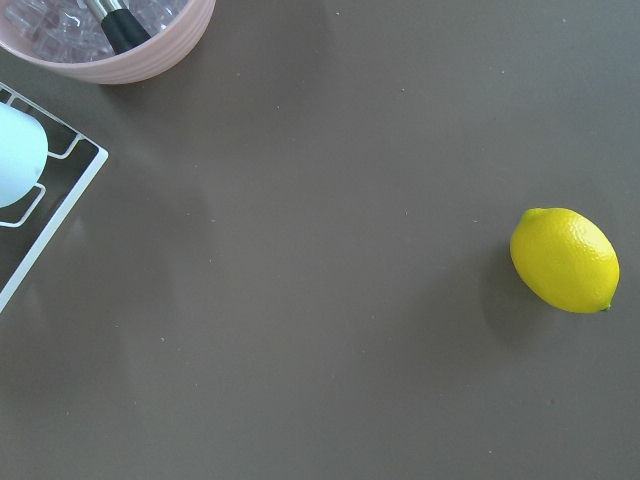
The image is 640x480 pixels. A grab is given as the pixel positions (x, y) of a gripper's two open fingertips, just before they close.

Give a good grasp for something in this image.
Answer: [[553, 205], [567, 318]]

